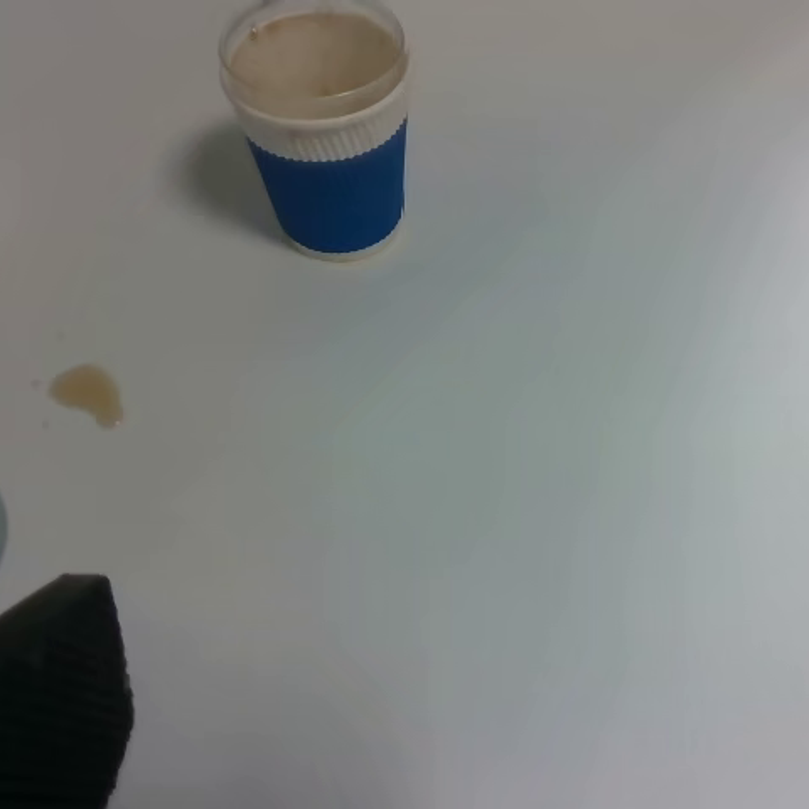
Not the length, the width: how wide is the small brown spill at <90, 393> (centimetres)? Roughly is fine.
2
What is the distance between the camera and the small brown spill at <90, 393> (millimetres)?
410
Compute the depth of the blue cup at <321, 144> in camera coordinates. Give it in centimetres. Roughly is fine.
40
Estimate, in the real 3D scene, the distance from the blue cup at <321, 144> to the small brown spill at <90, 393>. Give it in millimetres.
136
